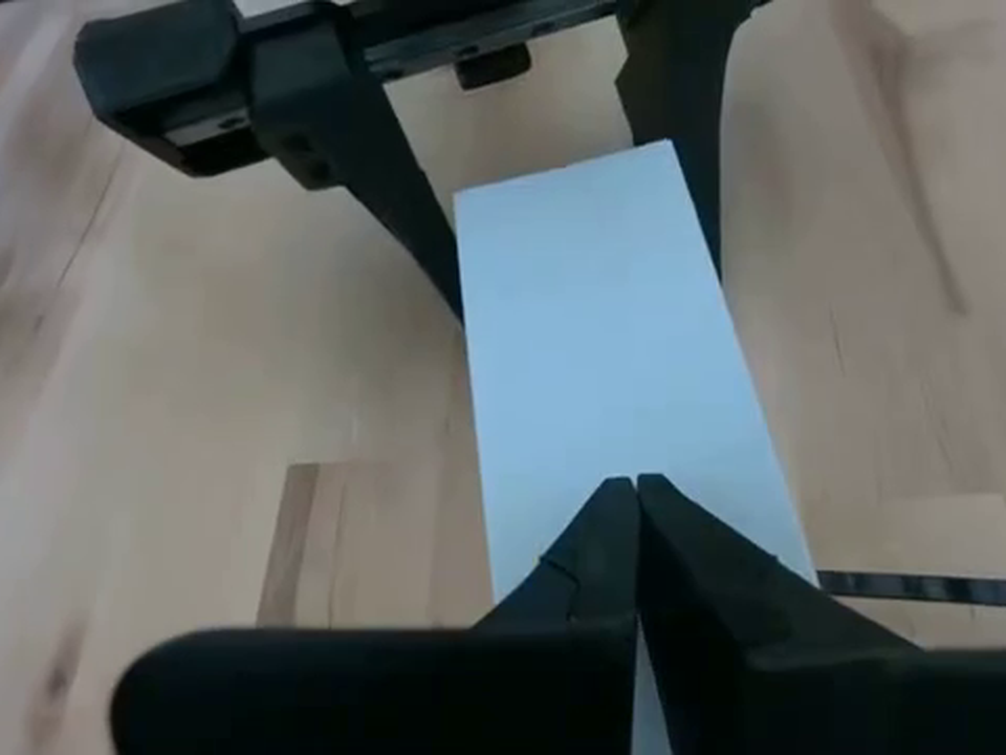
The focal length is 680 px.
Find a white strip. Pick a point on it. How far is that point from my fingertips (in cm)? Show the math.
Where the fingertips would meet: at (636, 495), depth ≈ 10.9 cm
White strip: at (615, 395), depth ≈ 11.0 cm
Ahead = object depth - fingertip depth = 11.0 - 10.9 = 0.1 cm
Right of the fingertips ≈ -0.3 cm
Down from the fingertips ≈ -1.6 cm
Total distance = √(ahead² + right² + down²) = √(0.1² + (-0.3)² + (-1.6)²) = 1.6 cm
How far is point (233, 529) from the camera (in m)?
0.159
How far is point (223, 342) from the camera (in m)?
0.184
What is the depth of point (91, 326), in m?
0.195
